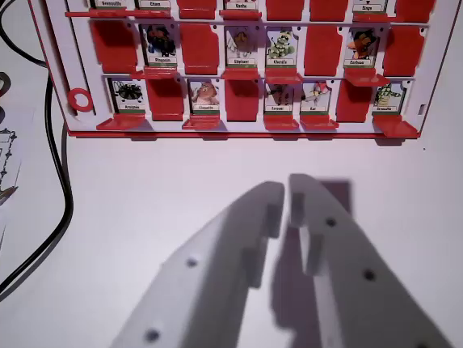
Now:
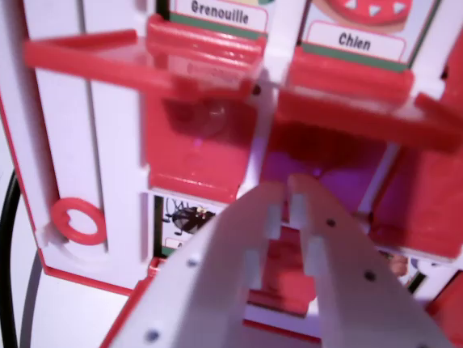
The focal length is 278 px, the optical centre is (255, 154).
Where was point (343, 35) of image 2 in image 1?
[151, 2]
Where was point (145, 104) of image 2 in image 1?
[95, 38]
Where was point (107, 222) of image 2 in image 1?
[92, 97]
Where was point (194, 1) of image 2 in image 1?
[102, 1]
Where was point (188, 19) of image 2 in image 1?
[102, 7]
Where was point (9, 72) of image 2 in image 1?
[46, 36]
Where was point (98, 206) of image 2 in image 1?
[86, 89]
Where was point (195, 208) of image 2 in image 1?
[126, 85]
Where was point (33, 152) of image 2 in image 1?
[57, 68]
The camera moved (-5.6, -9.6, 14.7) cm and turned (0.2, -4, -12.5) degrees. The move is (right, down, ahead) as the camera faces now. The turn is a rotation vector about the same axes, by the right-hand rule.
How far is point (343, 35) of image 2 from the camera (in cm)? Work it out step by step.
In image 1: (151, 2)
Lens distortion: small
Without the rotation = (151, 2) rotated by (-0.2, 4, 12.5) degrees = (207, -10)
Shift in x = 207 - 343 = -136 px
Pixels from centre = 207 - 255 = -48 px
Depth = (focal length * move right - pixels from centre * move ahead) / shift = (278 * (-5.6) - (-48) * 14.7) / (-136) = (-1556.8 - (-705.6)) / (-136) = -851.2 / (-136) = 6.3 cm
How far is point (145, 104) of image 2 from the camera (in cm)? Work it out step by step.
In image 1: (95, 38)
Lens distortion: small
Without the rotation = (95, 38) rotated by (-0.2, 4, 12.5) degrees = (147, 14)
Shift in y = 14 - 104 = -90 px
Pixels from centre = 14 - 154 = -140 px
Depth = (focal length * move down - pixels from centre * move ahead) / shift = (278 * (-9.6) - (-140) * 14.7) / (-90) = (-2668.8 - (-2058)) / (-90) = -610.8 / (-90) = 6.8 cm
